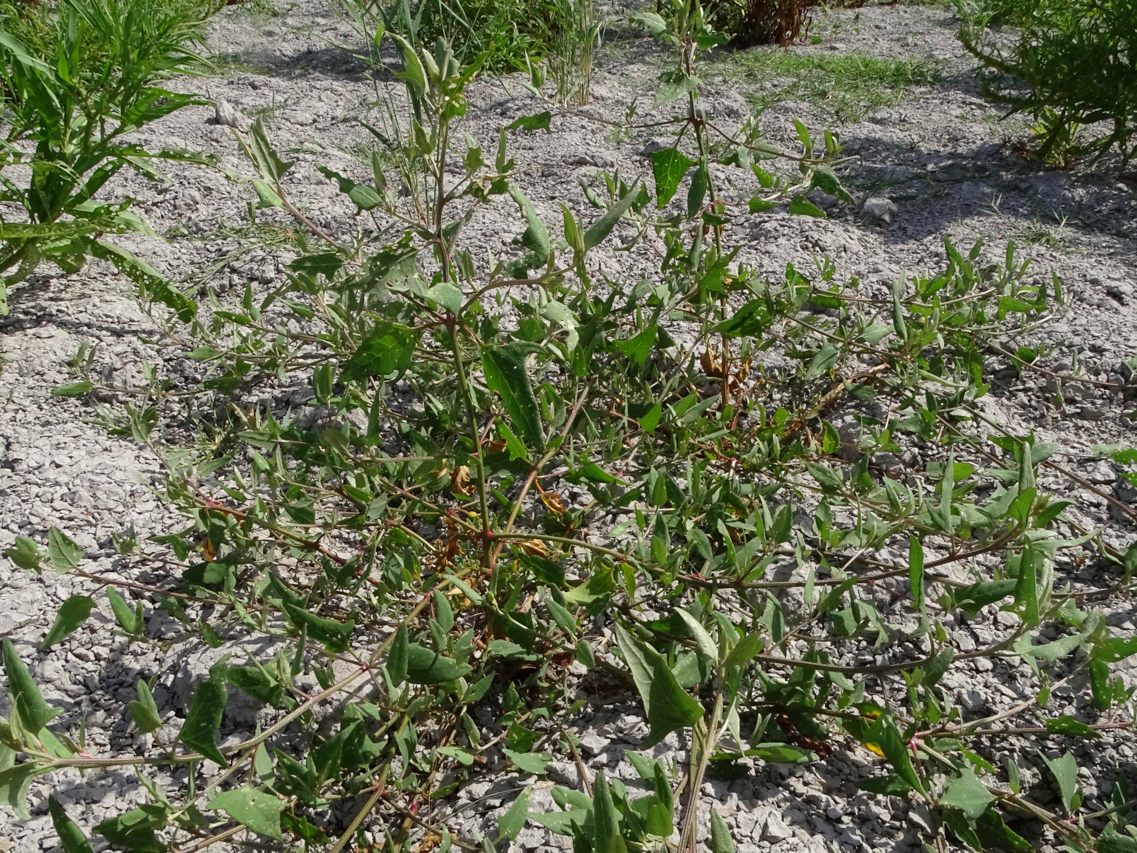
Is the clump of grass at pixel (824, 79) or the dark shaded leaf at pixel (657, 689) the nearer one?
The dark shaded leaf, I think.

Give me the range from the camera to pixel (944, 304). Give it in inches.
About 41.0 in.

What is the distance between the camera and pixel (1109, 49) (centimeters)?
About 132.1 cm from the camera.

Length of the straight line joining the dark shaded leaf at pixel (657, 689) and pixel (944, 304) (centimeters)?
Best guess: 58.1 cm.

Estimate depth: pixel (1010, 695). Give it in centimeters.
76.3 cm, roughly.

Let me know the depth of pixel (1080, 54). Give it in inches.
About 52.2 in from the camera.

